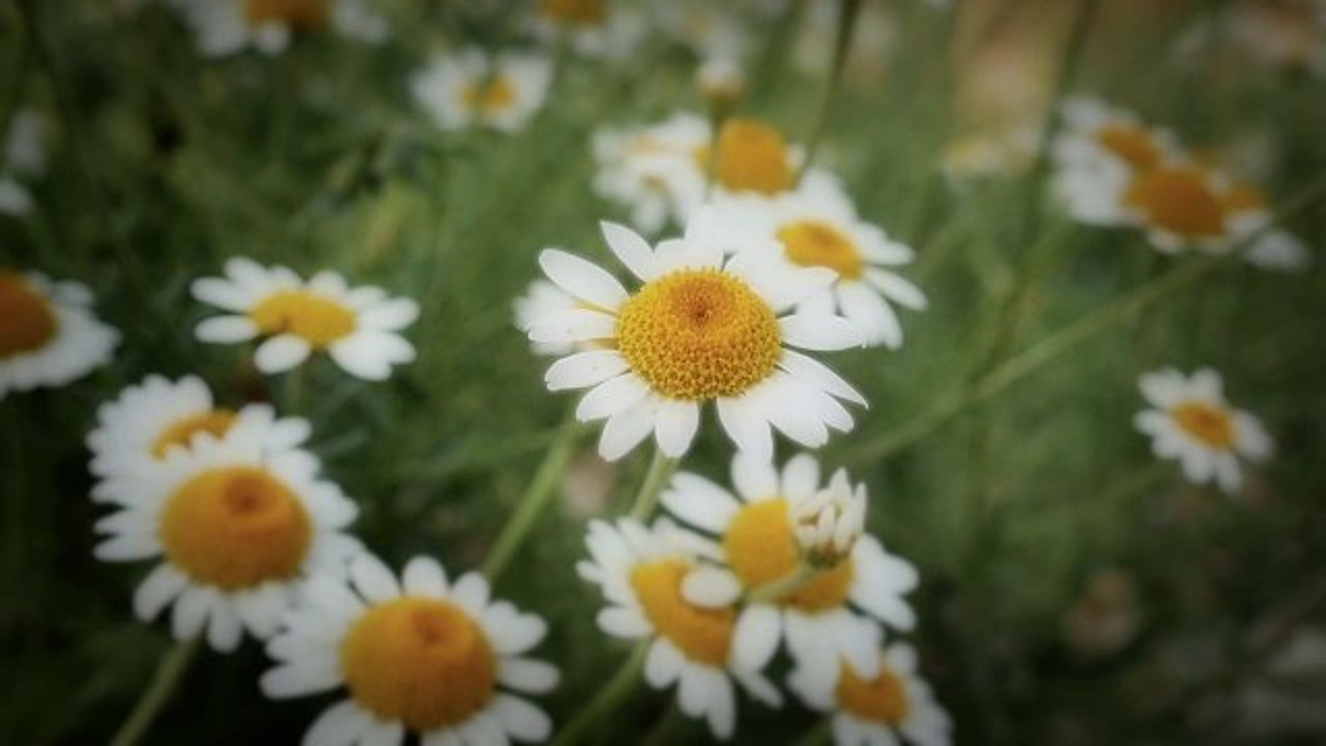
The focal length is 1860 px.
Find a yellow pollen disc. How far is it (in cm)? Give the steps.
Position in the image: (699, 334)
Edges: (618, 326), (782, 345)
Span in pixels = sqrt((782 - 618)^2 + (345 - 326)^2) = 165 px
True span ≈ 1.2 cm
Depth = focal length * true span / span in pixels = 1860 * 1.2 / 165 = 13.5 cm
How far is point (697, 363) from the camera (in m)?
0.129
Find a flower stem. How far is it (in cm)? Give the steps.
Position in the image: (533, 500)
Edges: (489, 581), (574, 417)
Span in pixels = sqrt((574 - 489)^2 + (581 - 417)^2) = 185 px
True span ≈ 1.6 cm
Depth = focal length * true span / span in pixels = 1860 * 1.6 / 185 = 16.1 cm
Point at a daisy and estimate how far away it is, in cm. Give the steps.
Position in the image: (699, 342)
Edges: (537, 322), (865, 400)
Span in pixels = sqrt((865 - 537)^2 + (400 - 322)^2) = 337 px
True span ≈ 2.4 cm
Depth = focal length * true span / span in pixels = 1860 * 2.4 / 337 = 13.2 cm
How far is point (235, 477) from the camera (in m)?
0.139
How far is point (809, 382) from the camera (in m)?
0.131
